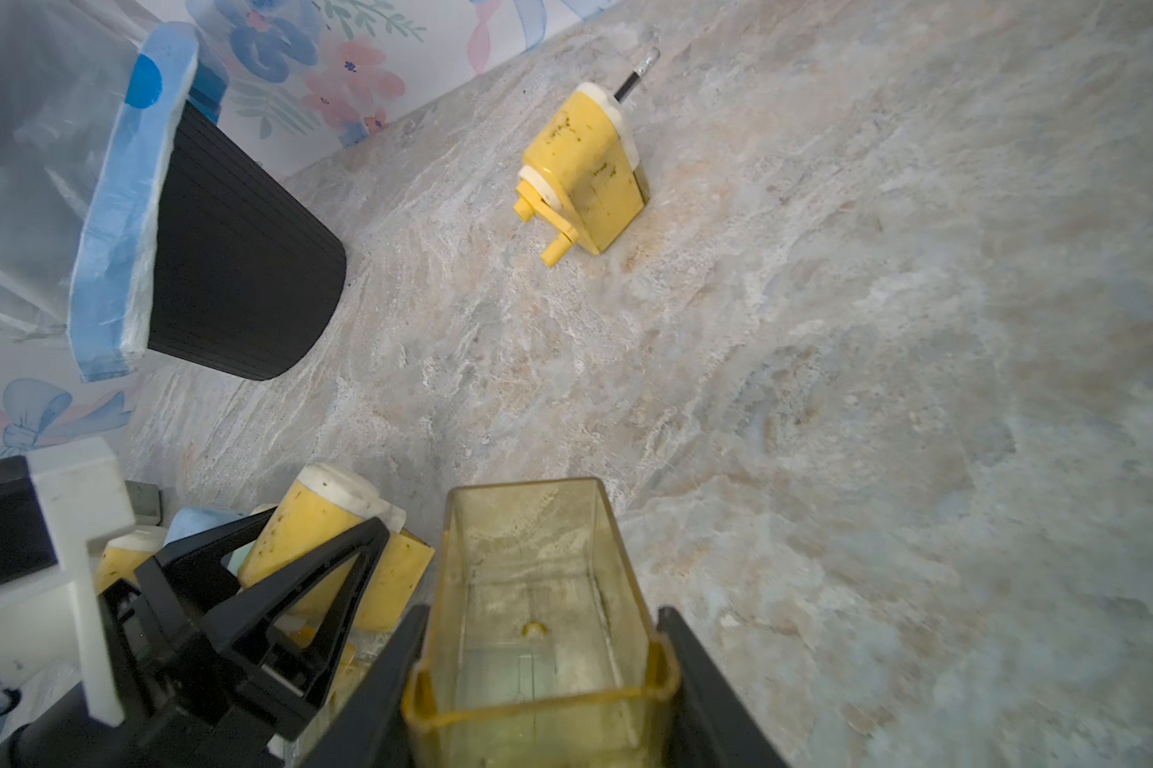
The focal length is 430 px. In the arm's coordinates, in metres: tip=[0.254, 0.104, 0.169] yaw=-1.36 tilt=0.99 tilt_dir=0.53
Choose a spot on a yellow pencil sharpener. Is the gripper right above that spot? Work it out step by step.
Yellow pencil sharpener: pixel (583, 187)
Where the gripper would land: (689, 618)
Error right in the picture ≈ -0.025 m
Error up in the picture ≈ 0.233 m
Picture right, in the arm's axes = (cos(yaw), sin(yaw)) = (cos(-1.36), sin(-1.36)) = (0.209, -0.978)
Picture up, in the arm's axes = (-sin(yaw), cos(yaw)) = (0.978, 0.209)
Move = error right * picture right + error up * picture up = -0.025 * (0.209, -0.978) + 0.233 * (0.978, 0.209) = (0.223, 0.073) m
Target = tip + move = (0.254, 0.104) + (0.223, 0.073) = (0.477, 0.177) m
Distance to move = sqrt(0.223^2 + 0.073^2) = 0.235 m
Lined up (within 0.02 m)? 0.235 >= 0.02, so no
